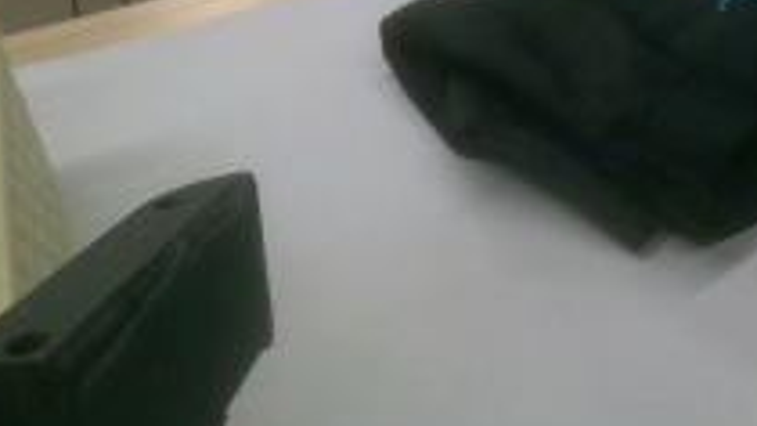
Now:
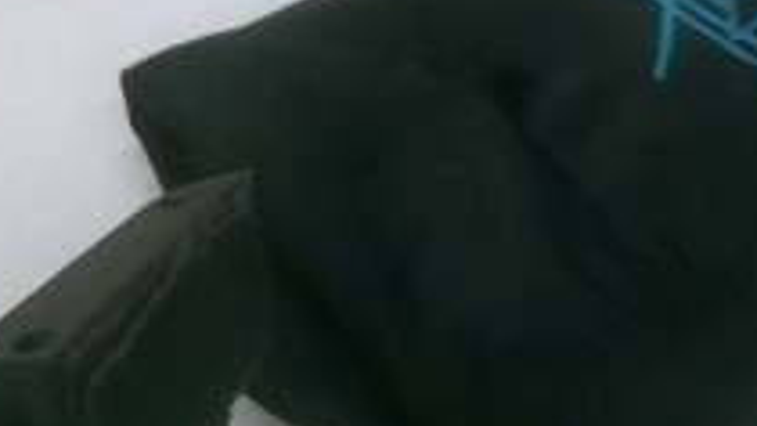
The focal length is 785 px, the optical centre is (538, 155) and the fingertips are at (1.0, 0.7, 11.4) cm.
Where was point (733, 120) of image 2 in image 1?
out of view
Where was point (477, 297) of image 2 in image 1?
[608, 78]
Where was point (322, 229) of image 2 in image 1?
[514, 62]
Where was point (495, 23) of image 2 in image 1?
out of view
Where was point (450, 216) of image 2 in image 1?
[590, 51]
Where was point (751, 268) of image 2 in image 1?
out of view
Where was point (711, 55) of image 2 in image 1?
[756, 0]
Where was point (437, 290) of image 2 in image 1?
[584, 77]
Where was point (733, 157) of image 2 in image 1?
out of view
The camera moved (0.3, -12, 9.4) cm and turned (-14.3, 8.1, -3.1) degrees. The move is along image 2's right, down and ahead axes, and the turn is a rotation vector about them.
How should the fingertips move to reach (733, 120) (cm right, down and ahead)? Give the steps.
In image 1: out of view, so can't triangulate
Depth ≈ 21.0 cm
Right of the camera = (x − centre x) × depth / focal length = (733 − 538) × 21.0 / 785 = 5.2 cm
Down from the camera = (y − centre y) × depth / focal length = (120 − 155) × 21.0 / 785 = -0.9 cm
Offset = (right, down, depth) − fingertips = (5.2, -0.9, 21.0) − (1.0, 0.7, 11.4) = (4.2, -1.6, 9.6) cm
Between the fingers? no
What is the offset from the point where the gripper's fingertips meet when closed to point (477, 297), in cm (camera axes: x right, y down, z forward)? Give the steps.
In image 1: (608, 78)
Lens distortion: small
Without the rotation = (608, 78) rotated by (14.3, -8.1, 3.1) degrees = (507, -128)
Parallax in y = -128 − 297 = -425 px
Pixels from centre = -128 − 155 = -283 px
Depth = (focal length × move down − pixels from centre × move ahead) / parallax = (785 × (-12) − (-283) × 9.4) / (-425) = (-9420 − (-2660.2)) / (-425) = -6759.8 / (-425) = 15.9 cm
Right of the camera = (x − centre x) × depth / focal length = (477 − 538) × 15.9 / 785 = -1.2 cm
Down from the camera = (y − centre y) × depth / focal length = (297 − 155) × 15.9 / 785 = 2.9 cm
Offset = (right, down, depth) − fingertips = (-1.2, 2.9, 15.9) − (1.0, 0.7, 11.4) = (-2.2, 2.2, 4.5) cm
Between the fingers? no
